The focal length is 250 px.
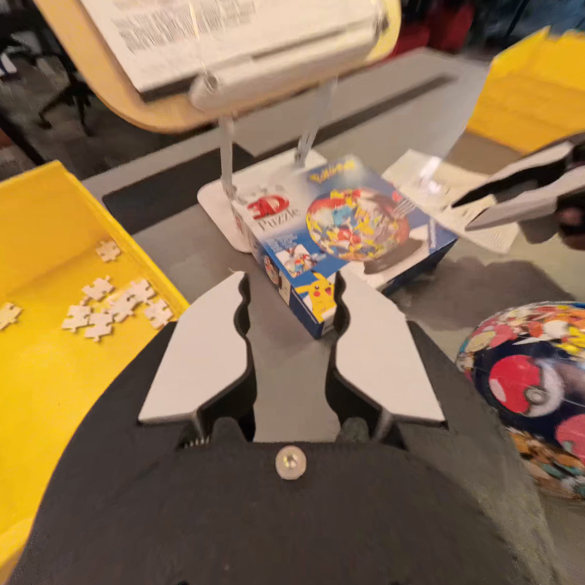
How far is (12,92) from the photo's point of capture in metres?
2.225

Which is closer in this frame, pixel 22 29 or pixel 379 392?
pixel 379 392

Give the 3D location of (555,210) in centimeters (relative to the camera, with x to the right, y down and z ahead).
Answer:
(22.6, -7.1, 21.1)

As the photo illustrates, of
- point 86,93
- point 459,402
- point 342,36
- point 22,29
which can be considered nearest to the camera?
point 459,402

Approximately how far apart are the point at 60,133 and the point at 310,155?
2458 millimetres

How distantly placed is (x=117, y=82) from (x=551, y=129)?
0.589 metres

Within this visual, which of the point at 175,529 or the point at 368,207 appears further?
the point at 368,207

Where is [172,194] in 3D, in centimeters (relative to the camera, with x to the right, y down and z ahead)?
(-19.3, -15.8, 39.6)

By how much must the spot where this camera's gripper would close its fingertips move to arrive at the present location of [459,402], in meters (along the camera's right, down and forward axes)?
(0.043, 0.039, -0.079)

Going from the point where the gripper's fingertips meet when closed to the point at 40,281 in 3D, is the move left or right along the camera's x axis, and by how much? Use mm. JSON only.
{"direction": "left", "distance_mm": 316}

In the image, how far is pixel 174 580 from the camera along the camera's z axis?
0.119ft

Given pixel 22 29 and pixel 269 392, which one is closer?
pixel 269 392

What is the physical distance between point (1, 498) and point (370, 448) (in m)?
0.321

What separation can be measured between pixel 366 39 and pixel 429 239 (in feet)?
0.687

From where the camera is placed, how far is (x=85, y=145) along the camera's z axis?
1.760 m

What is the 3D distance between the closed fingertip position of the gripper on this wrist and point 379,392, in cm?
8.8

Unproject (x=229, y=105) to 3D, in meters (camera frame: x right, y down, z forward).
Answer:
(-0.055, -0.164, 0.216)

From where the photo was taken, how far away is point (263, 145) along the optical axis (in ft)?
1.529

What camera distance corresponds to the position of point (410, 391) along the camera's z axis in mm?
66

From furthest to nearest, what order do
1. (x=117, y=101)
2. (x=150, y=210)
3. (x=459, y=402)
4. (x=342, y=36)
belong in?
1. (x=150, y=210)
2. (x=342, y=36)
3. (x=117, y=101)
4. (x=459, y=402)

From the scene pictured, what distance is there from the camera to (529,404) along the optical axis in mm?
137

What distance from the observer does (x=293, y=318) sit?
0.279 m

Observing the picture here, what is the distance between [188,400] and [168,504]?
0.077 feet

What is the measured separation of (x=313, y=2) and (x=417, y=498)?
36.8cm

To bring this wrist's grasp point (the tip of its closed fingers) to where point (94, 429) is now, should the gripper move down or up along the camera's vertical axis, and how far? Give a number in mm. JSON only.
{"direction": "down", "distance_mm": 43}

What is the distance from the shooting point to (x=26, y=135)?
6.049 ft

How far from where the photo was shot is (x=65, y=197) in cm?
28.5
